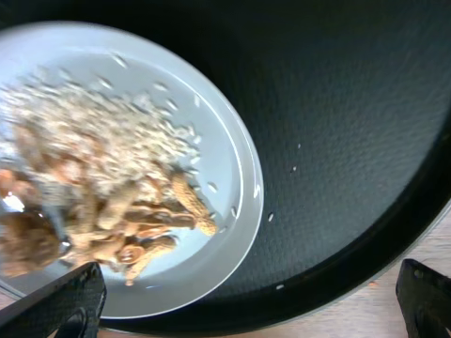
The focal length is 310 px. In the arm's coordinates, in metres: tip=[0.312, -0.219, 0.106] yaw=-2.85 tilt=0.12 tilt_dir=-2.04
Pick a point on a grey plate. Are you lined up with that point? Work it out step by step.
Grey plate: at (74, 46)
Where the gripper would land: (239, 167)
Error right in the picture ≈ -0.082 m
Error up in the picture ≈ 0.067 m
Picture right, in the arm's axes = (cos(yaw), sin(yaw)) = (cos(-2.85), sin(-2.85)) = (-0.958, -0.287)
Picture up, in the arm's axes = (-sin(yaw), cos(yaw)) = (0.287, -0.958)
Move = error right × picture right + error up × picture up = -0.082 × (-0.958, -0.287) + 0.067 × (0.287, -0.958) = (0.098, -0.041) m
Goal = tip + move = (0.312, -0.219) + (0.098, -0.041) = (0.410, -0.260) m
Length of the move = √(0.098² + (-0.041)²) = 0.106 m
Lined up (within 0.02 m)? 0.106 ≥ 0.02, so no
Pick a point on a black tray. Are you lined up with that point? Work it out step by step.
Black tray: at (364, 84)
Where the gripper would land: (239, 167)
Error right in the picture ≈ 0.075 m
Error up in the picture ≈ 0.048 m
Picture right, in the arm's axes = (cos(yaw), sin(yaw)) = (cos(-2.85), sin(-2.85)) = (-0.958, -0.287)
Picture up, in the arm's axes = (-sin(yaw), cos(yaw)) = (0.287, -0.958)
Move = error right × picture right + error up × picture up = 0.075 × (-0.958, -0.287) + 0.048 × (0.287, -0.958) = (-0.058, -0.068) m
Goal = tip + move = (0.312, -0.219) + (-0.058, -0.068) = (0.254, -0.287) m
Length of the move = √((-0.058)² + (-0.068)²) = 0.089 m
Lined up (within 0.02 m)? 0.089 ≥ 0.02, so no
